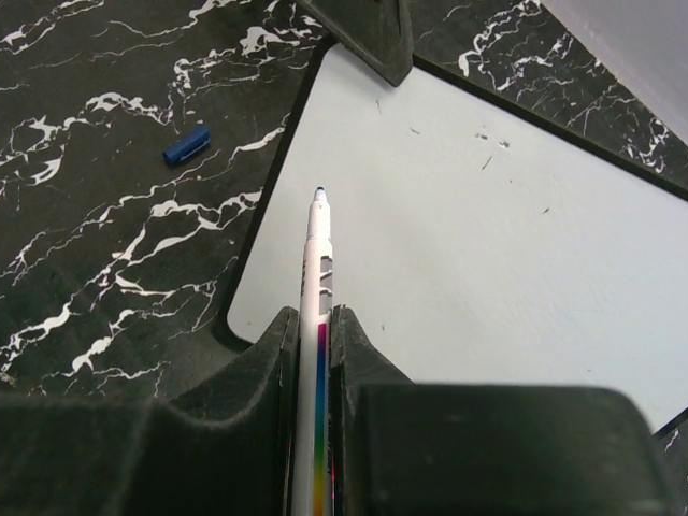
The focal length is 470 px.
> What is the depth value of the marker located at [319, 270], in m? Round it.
0.15 metres, roughly.
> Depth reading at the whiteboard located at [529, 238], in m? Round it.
It's 0.26 metres away.
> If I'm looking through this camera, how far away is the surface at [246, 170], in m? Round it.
Roughly 0.39 metres.
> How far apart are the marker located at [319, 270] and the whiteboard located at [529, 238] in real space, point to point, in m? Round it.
Roughly 0.15 metres in a straight line.
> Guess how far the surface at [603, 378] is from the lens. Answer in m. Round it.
Approximately 0.30 metres.
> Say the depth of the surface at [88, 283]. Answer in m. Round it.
0.33 metres or so.
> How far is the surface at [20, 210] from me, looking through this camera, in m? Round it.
Approximately 0.33 metres.
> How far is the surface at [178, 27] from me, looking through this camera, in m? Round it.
0.42 metres.
